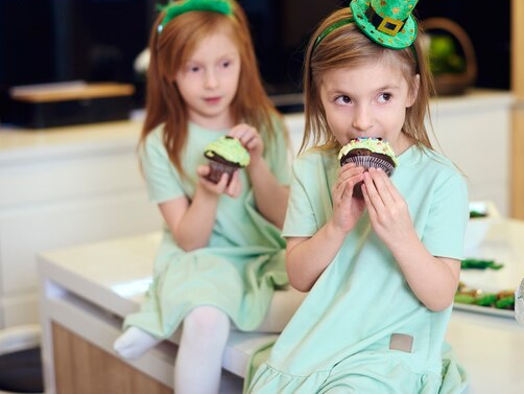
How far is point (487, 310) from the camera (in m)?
1.681
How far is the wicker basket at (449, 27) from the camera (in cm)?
404.7
